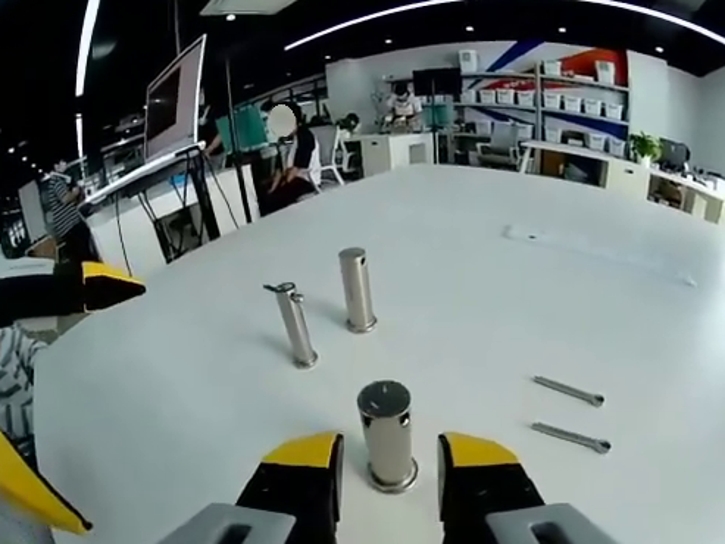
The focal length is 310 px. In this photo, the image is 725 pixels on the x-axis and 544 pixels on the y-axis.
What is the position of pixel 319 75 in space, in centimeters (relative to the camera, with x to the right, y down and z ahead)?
(-85.2, -384.4, 515.4)

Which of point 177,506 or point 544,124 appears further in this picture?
point 544,124

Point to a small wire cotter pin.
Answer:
(278,288)

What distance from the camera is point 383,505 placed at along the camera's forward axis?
118 millimetres

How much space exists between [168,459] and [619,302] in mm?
403

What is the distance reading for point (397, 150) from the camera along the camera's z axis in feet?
10.624

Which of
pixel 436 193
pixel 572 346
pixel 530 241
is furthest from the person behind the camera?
pixel 436 193

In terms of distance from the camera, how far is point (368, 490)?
0.414 ft

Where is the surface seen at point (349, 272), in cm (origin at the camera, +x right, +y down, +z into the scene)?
(-0.9, 0.0, 22.3)

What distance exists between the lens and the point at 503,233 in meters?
0.409

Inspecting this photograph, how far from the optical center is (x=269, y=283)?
33.7 cm

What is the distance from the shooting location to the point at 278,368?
0.215m

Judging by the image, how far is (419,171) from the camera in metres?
0.914

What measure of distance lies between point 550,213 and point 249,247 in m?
0.518

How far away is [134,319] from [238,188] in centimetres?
179.6

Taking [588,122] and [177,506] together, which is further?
[588,122]

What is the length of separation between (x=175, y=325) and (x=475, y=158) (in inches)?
193.66

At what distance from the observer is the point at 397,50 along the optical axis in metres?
4.688
